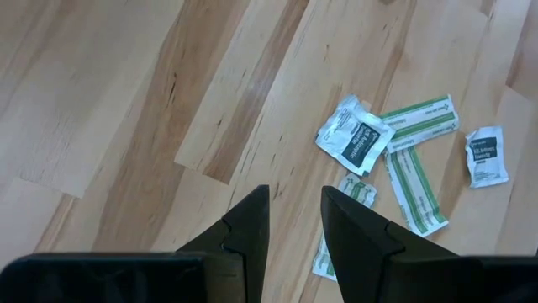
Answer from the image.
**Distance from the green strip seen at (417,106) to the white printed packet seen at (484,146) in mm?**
83 millimetres

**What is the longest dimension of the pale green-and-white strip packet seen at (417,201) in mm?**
79 millimetres

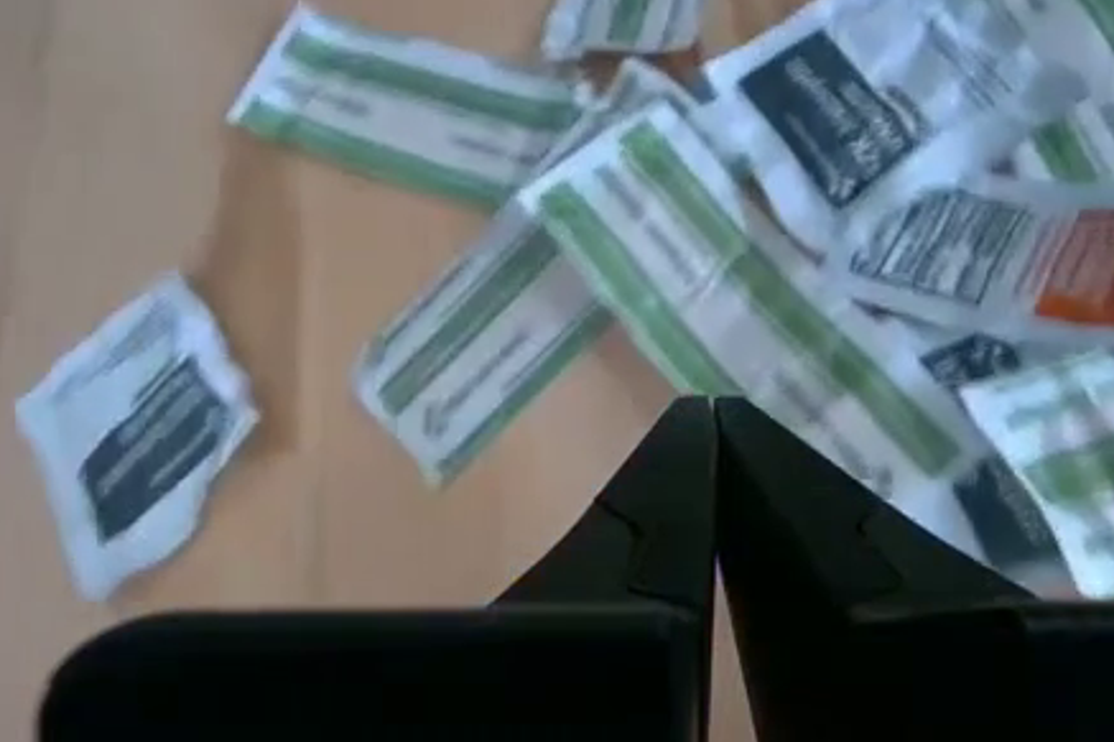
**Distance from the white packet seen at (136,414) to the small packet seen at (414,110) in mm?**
88 millimetres

